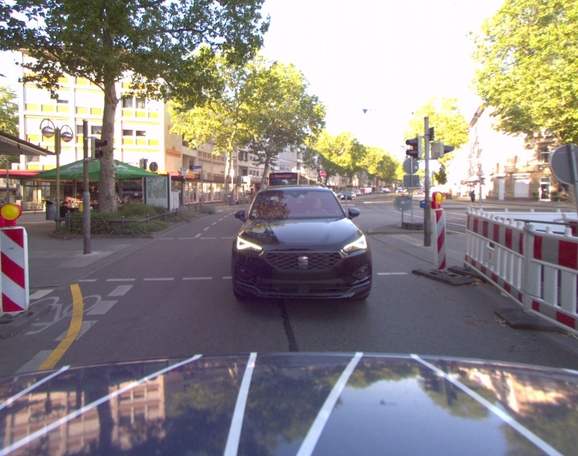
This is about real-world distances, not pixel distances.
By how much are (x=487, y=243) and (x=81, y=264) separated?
8.02m

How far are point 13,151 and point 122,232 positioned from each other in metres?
9.28

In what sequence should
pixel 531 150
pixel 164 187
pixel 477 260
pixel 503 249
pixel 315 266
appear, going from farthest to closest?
pixel 531 150 > pixel 164 187 > pixel 477 260 > pixel 503 249 > pixel 315 266

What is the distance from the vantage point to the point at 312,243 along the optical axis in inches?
163

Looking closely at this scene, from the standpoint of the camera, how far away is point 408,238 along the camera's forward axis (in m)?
10.8

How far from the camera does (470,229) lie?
224 inches

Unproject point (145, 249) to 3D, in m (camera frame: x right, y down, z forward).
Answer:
(-4.29, 0.64, 8.89)

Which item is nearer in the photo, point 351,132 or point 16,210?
point 16,210

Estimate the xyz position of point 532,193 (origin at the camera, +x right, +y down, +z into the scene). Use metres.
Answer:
(30.50, -4.64, 43.46)

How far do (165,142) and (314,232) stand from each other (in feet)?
100

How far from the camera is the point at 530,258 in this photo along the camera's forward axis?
3.71 m

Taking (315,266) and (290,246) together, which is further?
(290,246)

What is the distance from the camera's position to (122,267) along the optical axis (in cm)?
687

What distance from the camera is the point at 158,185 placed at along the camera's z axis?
52.1 ft

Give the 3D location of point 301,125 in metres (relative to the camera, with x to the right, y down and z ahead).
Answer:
(1.46, -13.83, 41.31)

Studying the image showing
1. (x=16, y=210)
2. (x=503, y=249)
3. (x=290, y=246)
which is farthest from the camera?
(x=16, y=210)

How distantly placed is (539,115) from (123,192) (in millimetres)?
37597

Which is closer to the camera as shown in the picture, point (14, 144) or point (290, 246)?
point (290, 246)

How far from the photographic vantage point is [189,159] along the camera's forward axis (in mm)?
37475

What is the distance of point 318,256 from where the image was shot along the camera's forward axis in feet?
12.3

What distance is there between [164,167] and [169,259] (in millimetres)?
26144

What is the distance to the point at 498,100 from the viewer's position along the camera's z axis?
30.2 metres

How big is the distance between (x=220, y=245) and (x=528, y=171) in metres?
47.4
